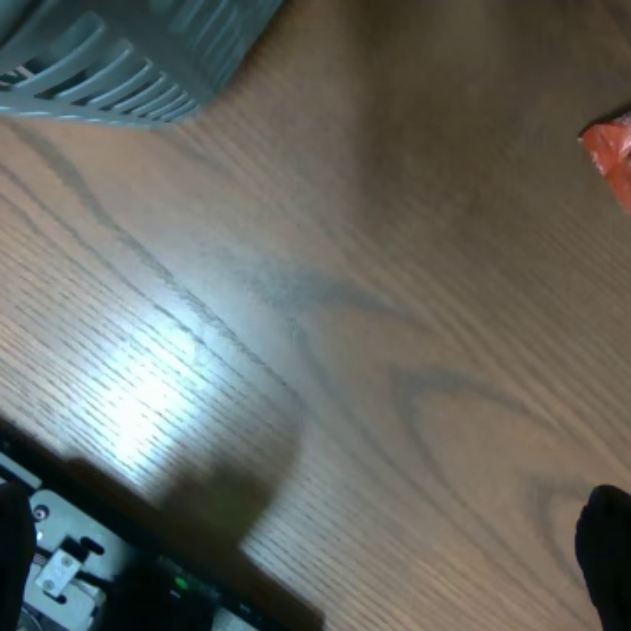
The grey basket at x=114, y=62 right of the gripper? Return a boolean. false
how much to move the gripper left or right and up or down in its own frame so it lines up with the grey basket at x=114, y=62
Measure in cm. Shift 4.7 cm to the left and 6.7 cm up.
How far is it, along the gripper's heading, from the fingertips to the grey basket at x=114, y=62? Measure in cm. 8.6 cm more.
